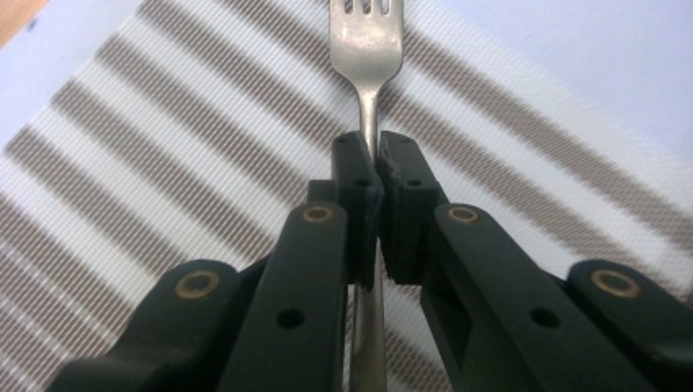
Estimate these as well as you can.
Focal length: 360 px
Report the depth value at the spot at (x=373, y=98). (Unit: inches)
About 4.4 in.
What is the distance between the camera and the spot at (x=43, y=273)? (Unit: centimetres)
About 11.7 cm.
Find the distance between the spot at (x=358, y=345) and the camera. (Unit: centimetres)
About 9.3 cm.
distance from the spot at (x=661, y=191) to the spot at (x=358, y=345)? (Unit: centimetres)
About 11.6 cm.
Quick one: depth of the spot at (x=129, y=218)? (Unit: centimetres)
About 12.0 cm.
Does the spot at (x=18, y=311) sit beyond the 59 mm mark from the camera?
Yes.
